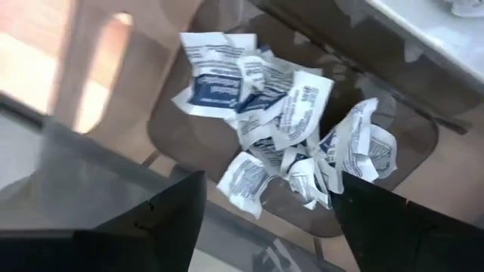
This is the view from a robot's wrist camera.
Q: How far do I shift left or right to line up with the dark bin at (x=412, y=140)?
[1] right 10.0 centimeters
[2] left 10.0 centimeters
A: [1] right 10.0 centimeters
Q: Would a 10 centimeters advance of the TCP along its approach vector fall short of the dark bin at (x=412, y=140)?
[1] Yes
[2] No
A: [2] No
